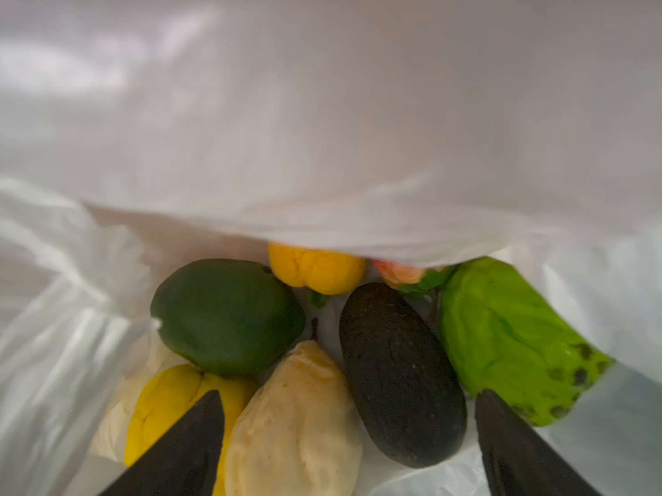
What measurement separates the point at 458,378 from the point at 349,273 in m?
0.071

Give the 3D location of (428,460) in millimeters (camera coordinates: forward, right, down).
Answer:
(137, 44, 89)

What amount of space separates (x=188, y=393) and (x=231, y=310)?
0.171 ft

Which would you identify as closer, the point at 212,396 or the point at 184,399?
the point at 212,396

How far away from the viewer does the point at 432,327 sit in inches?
6.35

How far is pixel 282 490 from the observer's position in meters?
0.143

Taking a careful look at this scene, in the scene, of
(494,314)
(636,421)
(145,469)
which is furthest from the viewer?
(636,421)

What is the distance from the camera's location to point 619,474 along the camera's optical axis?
14.8 centimetres

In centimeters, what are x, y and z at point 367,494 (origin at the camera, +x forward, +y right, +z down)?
(18.4, 2.2, 13.6)

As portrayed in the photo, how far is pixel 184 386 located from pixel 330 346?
8.6 cm

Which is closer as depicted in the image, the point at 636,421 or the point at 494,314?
the point at 494,314

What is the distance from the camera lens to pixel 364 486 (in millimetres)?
185

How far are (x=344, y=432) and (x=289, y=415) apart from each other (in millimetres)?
30

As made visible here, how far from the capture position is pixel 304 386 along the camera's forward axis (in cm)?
16.0

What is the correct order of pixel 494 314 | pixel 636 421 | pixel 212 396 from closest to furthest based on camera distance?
pixel 212 396, pixel 494 314, pixel 636 421

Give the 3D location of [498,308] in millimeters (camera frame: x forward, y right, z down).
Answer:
(123, 70, 23)

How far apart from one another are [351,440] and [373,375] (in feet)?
0.128

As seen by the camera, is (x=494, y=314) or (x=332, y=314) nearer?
(x=494, y=314)

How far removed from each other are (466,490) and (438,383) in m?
0.078

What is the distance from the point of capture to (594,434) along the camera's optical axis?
0.508 feet

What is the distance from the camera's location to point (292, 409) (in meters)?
0.154

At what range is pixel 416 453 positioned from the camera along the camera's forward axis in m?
0.137

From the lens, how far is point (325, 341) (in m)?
0.190
